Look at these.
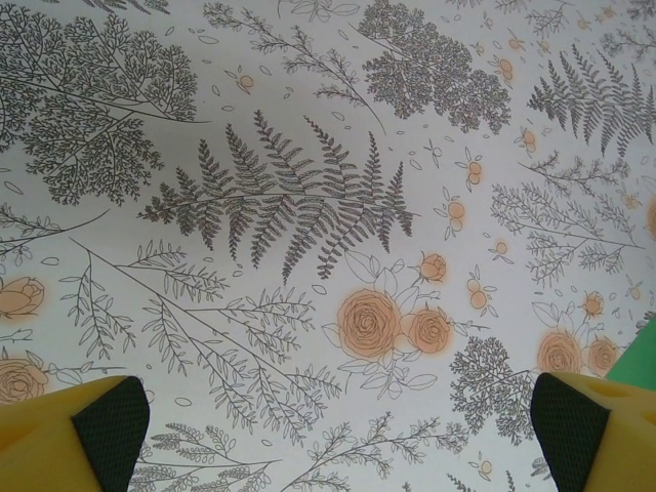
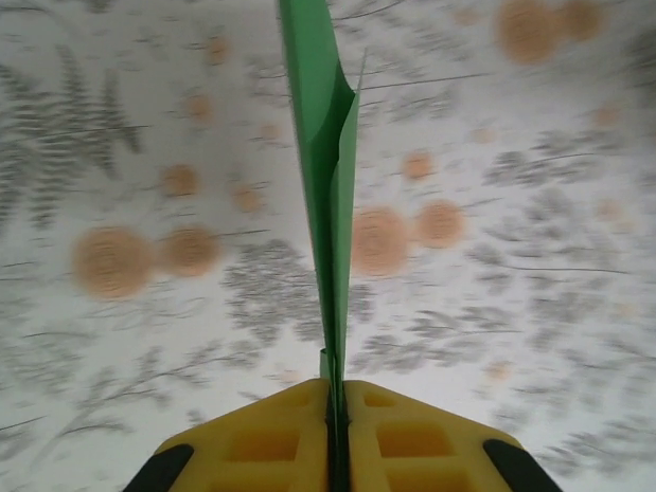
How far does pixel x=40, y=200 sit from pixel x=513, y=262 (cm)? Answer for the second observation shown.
Around 27.6 centimetres.
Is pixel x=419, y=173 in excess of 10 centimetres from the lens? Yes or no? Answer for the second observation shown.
Yes.
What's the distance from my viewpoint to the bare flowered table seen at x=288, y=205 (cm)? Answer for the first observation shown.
Around 23.1 centimetres.
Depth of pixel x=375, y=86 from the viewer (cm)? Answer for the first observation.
Around 26.5 centimetres.
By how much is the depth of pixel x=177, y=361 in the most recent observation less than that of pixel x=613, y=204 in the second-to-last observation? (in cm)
9.6 centimetres.
